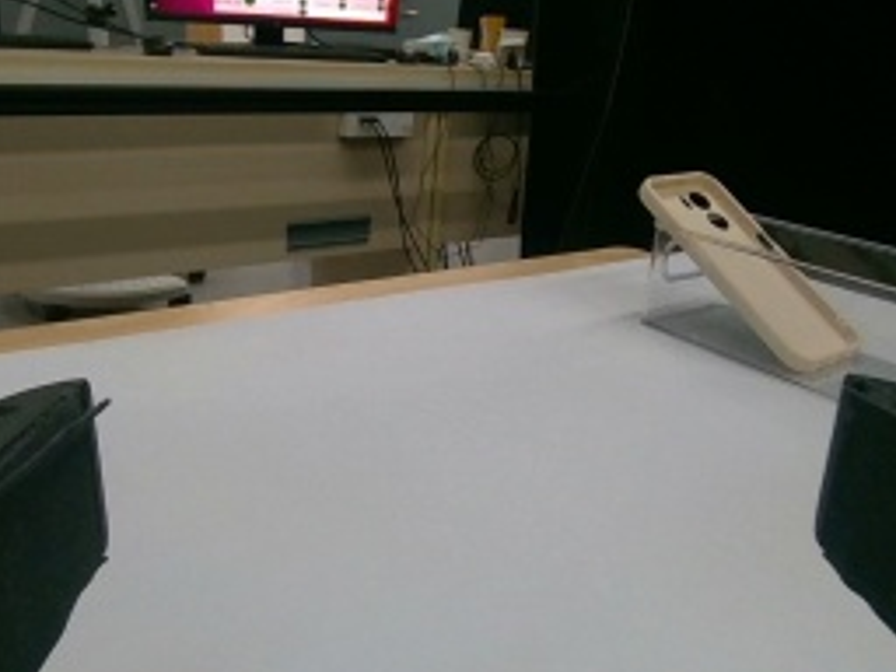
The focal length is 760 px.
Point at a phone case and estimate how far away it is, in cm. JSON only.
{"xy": [806, 334], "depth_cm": 47.4}
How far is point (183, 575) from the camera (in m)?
0.269
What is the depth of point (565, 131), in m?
1.580
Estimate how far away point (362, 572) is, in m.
0.275
